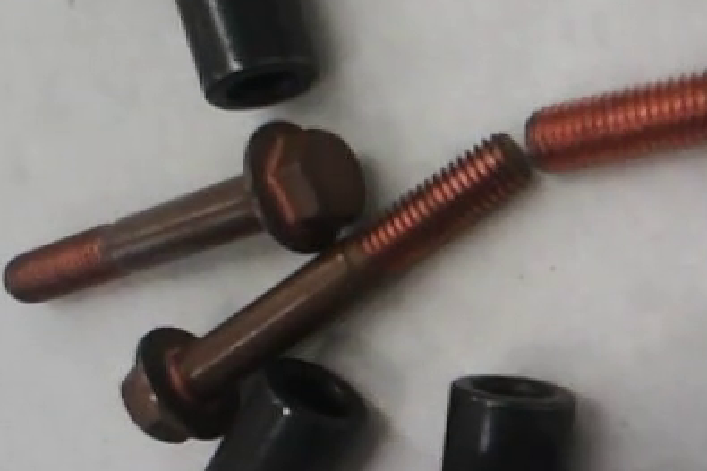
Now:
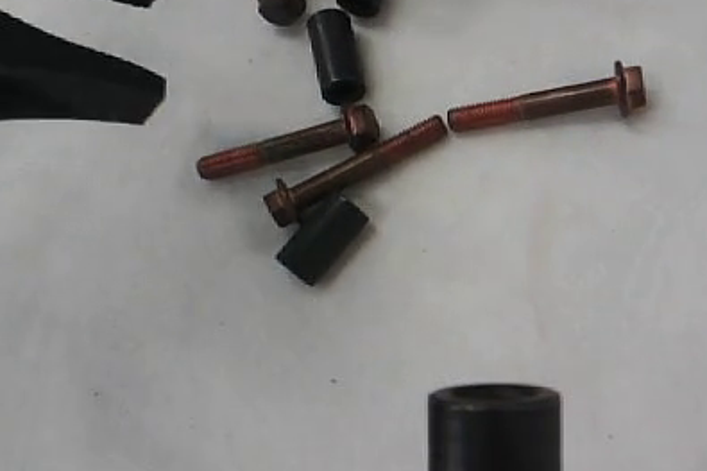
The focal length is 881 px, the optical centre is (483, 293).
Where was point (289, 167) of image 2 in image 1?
[184, 277]
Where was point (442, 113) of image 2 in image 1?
[515, 128]
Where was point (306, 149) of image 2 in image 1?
[207, 239]
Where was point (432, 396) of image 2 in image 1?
moved
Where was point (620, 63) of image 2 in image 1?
out of view
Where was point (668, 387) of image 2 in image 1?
out of view
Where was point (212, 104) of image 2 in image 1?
[15, 121]
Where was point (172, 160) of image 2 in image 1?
out of view
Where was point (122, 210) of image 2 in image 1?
out of view
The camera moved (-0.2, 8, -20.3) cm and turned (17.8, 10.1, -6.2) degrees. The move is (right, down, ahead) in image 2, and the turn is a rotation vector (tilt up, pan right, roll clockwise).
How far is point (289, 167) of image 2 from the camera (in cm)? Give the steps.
In image 1: (184, 277)
Lens distortion: small
Without the rotation = (184, 277) rotated by (-17.8, -10.1, 6.2) degrees = (-31, 523)
Disparity in y = 523 - 167 = 356 px
Pixels from centre = 523 - 293 = 230 px
Depth = (focal length · move down - pixels from centre · move ahead) / disparity = (881 · 8 - 230 · (-20.3)) / 356 = (7048 - (-4669)) / 356 = 11717 / 356 = 32.9 cm
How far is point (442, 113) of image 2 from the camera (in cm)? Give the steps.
In image 1: (515, 128)
Lens distortion: small
Without the rotation = (515, 128) rotated by (-17.8, -10.1, 6.2) degrees = (361, 400)
Disparity in y = 400 - 113 = 287 px
Pixels from centre = 400 - 293 = 107 px
Depth = (focal length · move down - pixels from centre · move ahead) / disparity = (881 · 8 - 107 · (-20.3)) / 287 = (7048 - (-2172.1)) / 287 = 9220.1 / 287 = 32.1 cm
